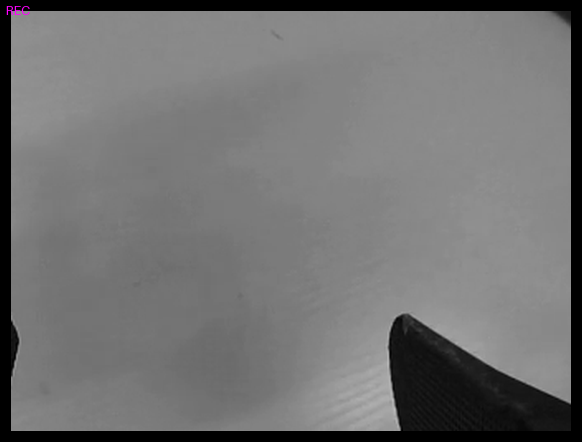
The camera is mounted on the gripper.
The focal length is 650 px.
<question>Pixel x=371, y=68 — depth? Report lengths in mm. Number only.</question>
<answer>323</answer>
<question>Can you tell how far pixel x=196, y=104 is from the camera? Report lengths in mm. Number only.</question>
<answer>291</answer>
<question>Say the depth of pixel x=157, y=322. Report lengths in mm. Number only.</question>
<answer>283</answer>
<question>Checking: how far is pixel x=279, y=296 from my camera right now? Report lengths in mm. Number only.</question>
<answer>304</answer>
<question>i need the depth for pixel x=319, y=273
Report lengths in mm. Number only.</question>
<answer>312</answer>
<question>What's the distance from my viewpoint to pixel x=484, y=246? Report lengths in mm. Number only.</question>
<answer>346</answer>
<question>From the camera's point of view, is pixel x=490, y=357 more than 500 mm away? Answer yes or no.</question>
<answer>No</answer>
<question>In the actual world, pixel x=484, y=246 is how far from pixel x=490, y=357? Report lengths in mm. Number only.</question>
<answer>58</answer>
